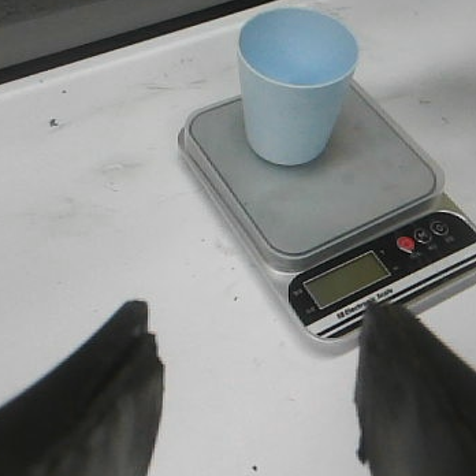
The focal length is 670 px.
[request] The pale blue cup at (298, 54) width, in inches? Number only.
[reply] 2.5
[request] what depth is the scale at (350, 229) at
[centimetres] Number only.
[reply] 42.8
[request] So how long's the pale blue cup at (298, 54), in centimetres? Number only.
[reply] 9.9
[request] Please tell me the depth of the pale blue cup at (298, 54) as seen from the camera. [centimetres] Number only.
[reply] 44.1
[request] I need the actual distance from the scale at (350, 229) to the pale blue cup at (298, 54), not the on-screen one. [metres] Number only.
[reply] 0.120
